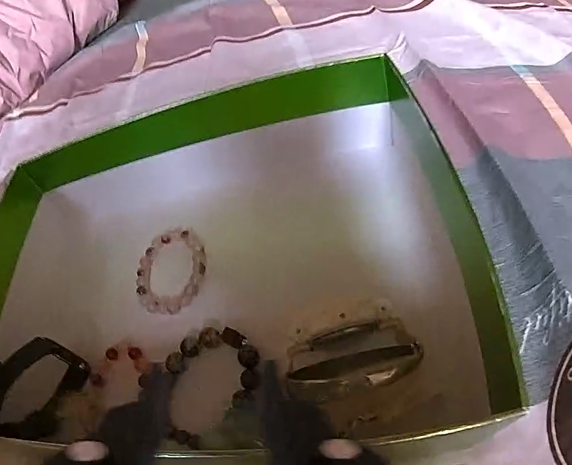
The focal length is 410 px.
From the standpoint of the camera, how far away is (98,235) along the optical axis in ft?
0.953

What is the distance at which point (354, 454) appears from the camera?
0.075 m

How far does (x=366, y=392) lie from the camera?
148 mm

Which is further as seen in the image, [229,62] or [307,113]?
[229,62]

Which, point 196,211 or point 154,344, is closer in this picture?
point 154,344

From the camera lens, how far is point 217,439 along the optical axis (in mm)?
180

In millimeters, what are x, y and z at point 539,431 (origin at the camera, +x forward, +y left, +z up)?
(148, -126, -88)

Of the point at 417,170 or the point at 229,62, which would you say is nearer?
the point at 417,170

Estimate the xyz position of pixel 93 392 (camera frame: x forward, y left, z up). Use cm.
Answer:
(20.8, 11.3, -9.5)

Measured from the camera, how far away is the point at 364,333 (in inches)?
6.69

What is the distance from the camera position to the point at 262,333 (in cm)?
21.3

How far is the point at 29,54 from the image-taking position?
519 mm

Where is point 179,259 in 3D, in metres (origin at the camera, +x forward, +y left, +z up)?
(0.256, 0.069, -0.017)

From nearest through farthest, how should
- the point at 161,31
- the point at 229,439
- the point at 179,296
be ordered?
the point at 229,439
the point at 179,296
the point at 161,31

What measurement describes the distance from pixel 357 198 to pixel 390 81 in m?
0.077

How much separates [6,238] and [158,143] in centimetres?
12.8

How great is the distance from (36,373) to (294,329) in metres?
0.183

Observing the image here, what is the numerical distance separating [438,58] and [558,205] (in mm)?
187

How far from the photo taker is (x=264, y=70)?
0.389 m

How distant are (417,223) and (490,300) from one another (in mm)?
107

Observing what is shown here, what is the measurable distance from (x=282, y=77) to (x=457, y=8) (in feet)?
0.968

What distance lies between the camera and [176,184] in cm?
28.8

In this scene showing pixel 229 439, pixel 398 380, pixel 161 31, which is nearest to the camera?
pixel 398 380
